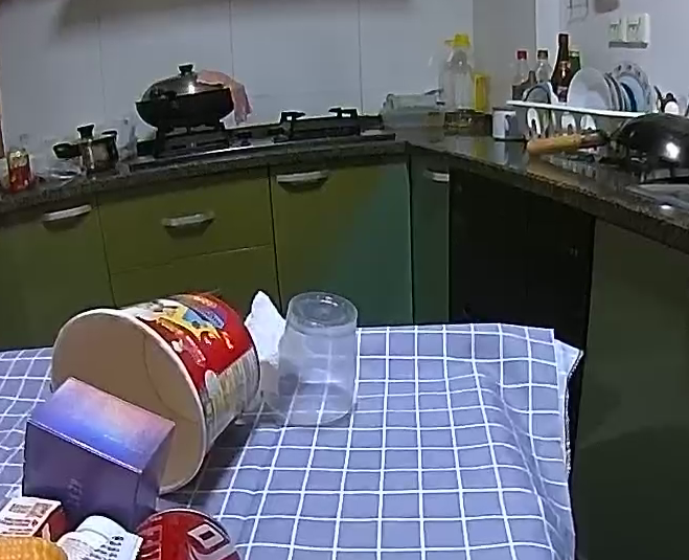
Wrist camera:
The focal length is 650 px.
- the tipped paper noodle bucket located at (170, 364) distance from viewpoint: 0.384m
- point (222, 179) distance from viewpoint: 1.685m
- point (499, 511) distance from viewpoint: 0.372m
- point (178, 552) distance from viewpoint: 0.268m
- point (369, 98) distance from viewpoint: 2.224m
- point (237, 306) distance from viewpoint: 1.778m
